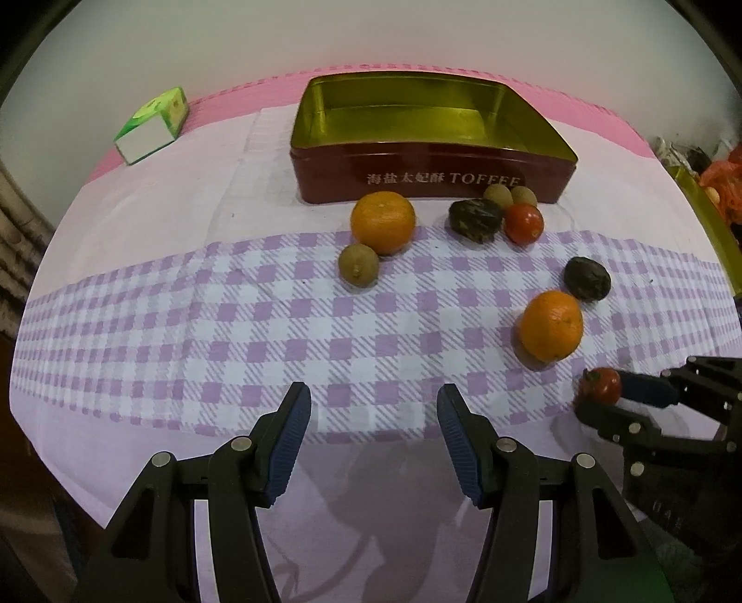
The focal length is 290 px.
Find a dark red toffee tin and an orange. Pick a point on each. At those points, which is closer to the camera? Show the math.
Dark red toffee tin: at (411, 135), depth ≈ 24.7 cm
Orange: at (382, 221), depth ≈ 16.2 cm
Compare the depths: 16.2 < 24.7
Closer to the camera: orange
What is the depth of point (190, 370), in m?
0.152
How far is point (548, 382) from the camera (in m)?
0.147
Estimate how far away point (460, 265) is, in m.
0.180
